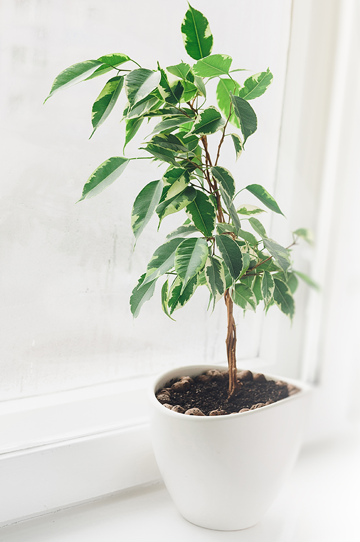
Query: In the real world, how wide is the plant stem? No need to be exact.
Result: 0.01 metres
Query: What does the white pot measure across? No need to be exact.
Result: 0.17 metres
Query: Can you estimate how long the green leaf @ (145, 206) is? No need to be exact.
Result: 0.06 metres
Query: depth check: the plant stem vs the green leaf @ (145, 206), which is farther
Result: the plant stem
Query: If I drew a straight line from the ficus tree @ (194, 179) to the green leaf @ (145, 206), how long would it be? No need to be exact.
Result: 0.07 metres
